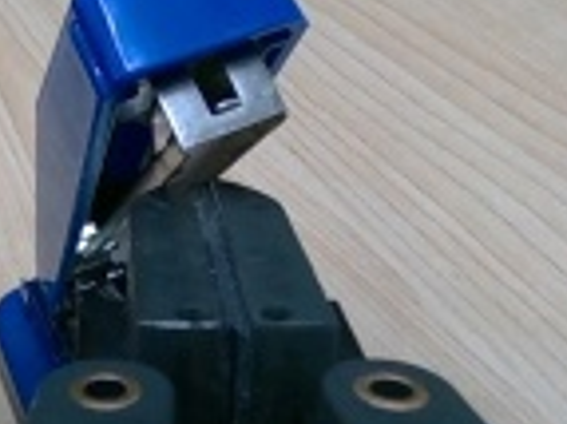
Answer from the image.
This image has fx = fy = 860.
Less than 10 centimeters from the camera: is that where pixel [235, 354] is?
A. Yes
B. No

A. Yes

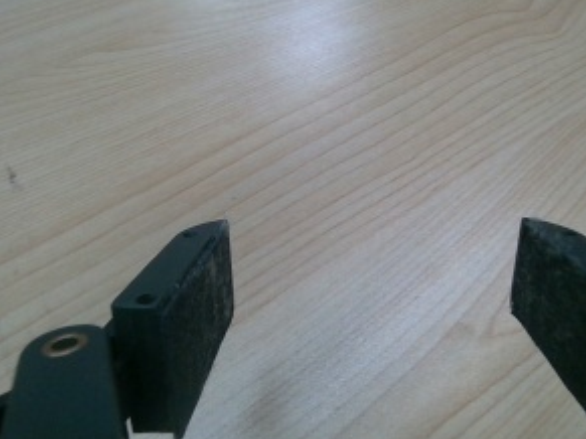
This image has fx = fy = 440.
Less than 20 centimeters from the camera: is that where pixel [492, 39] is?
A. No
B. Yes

A. No

